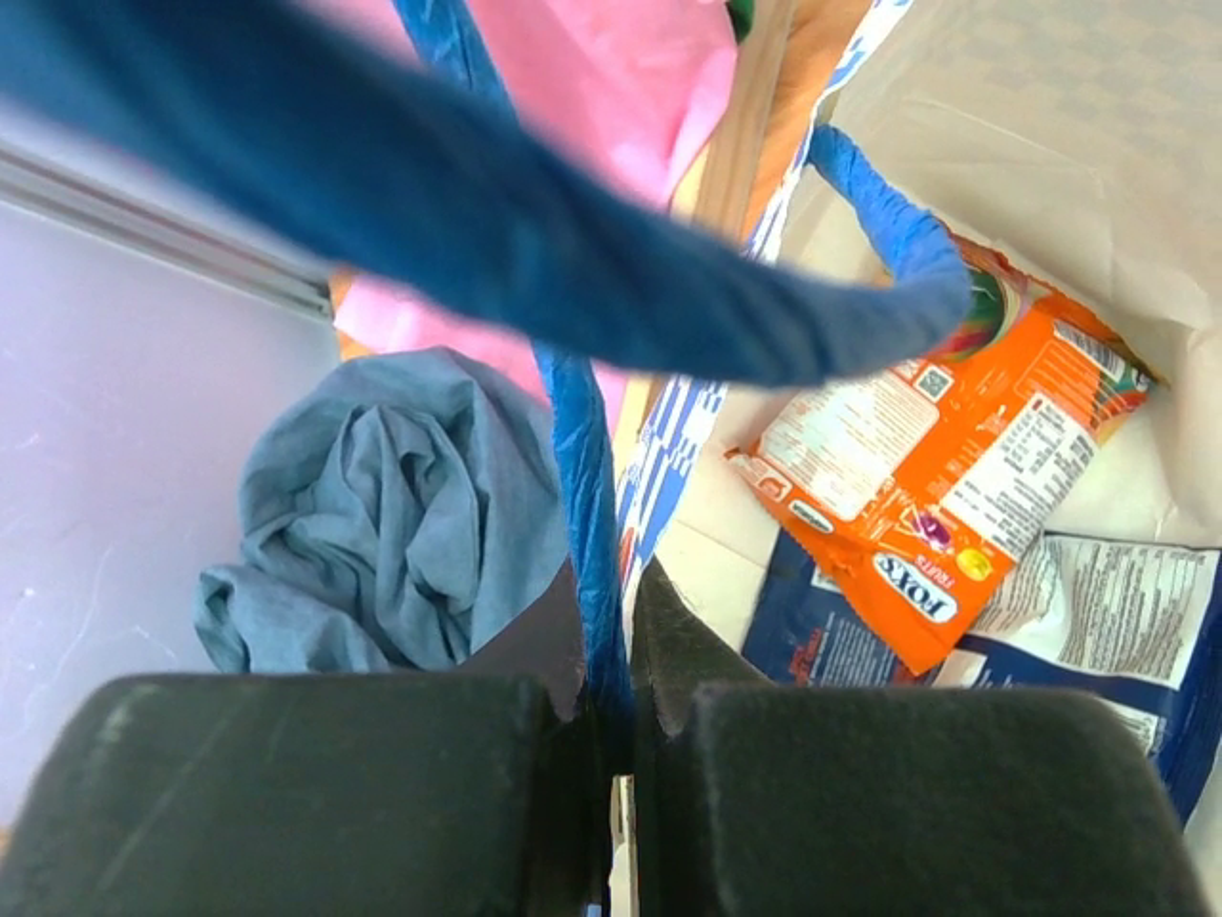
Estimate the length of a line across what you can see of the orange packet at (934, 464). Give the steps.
Physical size ≈ 15.5 cm
Opposite edges: (822, 569), (1093, 317)
Apparent size = √((1093 - 822)² + (569 - 317)²) = 370 px
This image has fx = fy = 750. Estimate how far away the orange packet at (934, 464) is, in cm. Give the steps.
Depth = focal length × physical size / apparent size = 750 × 15.5 / 370 = 31.4 cm
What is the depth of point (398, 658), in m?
0.44
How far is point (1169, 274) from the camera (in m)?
0.27
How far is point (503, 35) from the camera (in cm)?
36.1
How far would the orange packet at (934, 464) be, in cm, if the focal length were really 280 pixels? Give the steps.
Depth = focal length × physical size / apparent size = 280 × 15.5 / 370 = 11.7 cm
